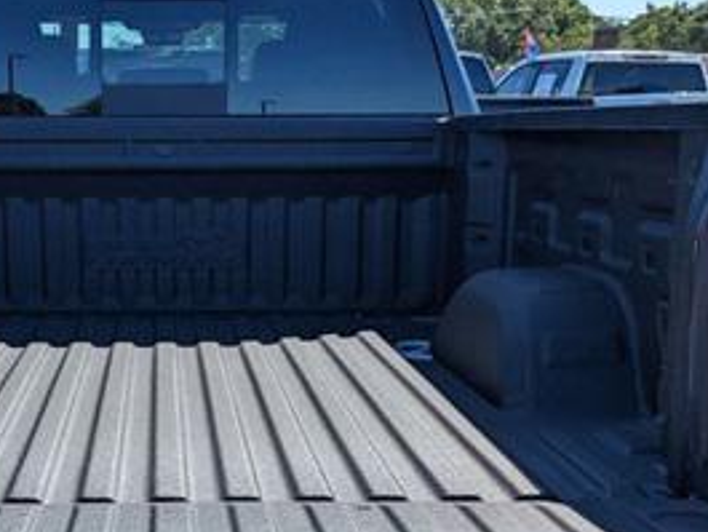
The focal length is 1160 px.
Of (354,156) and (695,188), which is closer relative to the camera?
(695,188)

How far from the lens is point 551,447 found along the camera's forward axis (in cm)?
292

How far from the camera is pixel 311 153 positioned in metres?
4.34

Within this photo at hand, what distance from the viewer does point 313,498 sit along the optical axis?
100 inches

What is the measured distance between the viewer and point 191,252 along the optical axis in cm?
439

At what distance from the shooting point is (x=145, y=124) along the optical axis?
4.28 metres

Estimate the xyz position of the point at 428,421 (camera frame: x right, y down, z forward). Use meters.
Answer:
(0.20, 0.41, 3.14)

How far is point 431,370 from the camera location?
367 cm

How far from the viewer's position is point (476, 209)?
13.7ft

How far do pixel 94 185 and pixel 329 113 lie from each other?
0.92m

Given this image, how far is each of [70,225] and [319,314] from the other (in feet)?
3.28

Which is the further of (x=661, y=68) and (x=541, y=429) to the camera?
(x=661, y=68)

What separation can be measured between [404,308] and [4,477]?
7.07 ft

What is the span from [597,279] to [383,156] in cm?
129

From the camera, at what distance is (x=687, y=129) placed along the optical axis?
2.60 metres

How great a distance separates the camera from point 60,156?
13.8 ft

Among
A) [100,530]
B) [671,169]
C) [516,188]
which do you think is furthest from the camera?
[516,188]

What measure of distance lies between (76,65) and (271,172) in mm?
845

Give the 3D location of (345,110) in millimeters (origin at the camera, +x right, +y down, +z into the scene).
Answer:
(-39, -577, 4469)

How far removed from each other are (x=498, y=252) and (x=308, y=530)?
77.5 inches

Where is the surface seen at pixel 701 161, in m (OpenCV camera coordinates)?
(0.70, -0.21, 2.55)

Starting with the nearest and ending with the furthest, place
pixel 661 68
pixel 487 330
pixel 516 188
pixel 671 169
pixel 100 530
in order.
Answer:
pixel 100 530 < pixel 671 169 < pixel 487 330 < pixel 516 188 < pixel 661 68

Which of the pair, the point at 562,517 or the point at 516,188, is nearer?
the point at 562,517
